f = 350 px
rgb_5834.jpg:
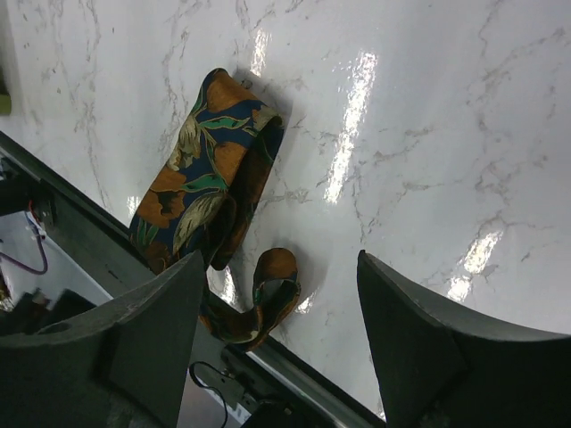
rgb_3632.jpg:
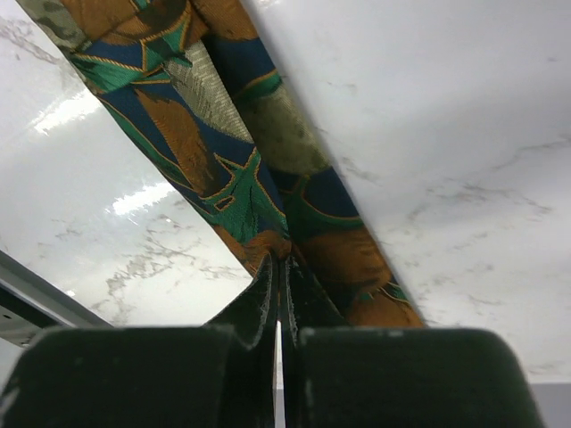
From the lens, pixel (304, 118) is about 12.4 centimetres away.
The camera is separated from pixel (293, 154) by 13.1 centimetres.
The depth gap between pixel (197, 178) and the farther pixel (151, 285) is 9.0 centimetres.
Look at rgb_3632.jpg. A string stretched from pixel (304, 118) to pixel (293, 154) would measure 1.4 centimetres.
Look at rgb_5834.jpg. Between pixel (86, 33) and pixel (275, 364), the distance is 41.9 centimetres.
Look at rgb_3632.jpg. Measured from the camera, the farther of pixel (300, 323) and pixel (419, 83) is pixel (419, 83).
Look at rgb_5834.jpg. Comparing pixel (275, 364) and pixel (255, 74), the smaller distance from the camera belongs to pixel (255, 74).
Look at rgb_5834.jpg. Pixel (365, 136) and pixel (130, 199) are 32.5 centimetres apart.
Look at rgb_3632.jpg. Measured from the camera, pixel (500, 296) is 17.8 centimetres away.
